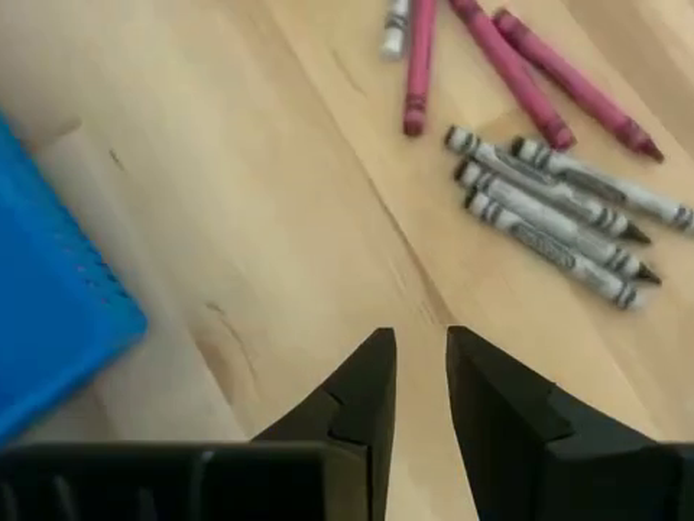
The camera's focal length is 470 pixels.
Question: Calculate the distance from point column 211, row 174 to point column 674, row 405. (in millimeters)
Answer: They're about 204 millimetres apart.

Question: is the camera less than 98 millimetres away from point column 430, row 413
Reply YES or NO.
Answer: NO.

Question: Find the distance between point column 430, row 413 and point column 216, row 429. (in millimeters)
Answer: Around 81 millimetres.

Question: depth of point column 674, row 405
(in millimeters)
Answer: Roughly 170 millimetres from the viewpoint.

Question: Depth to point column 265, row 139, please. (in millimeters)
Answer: 197 millimetres from the camera.

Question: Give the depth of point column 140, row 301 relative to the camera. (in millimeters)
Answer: Roughly 191 millimetres from the viewpoint.

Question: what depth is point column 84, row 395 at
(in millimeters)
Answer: The camera is 187 millimetres from point column 84, row 395.

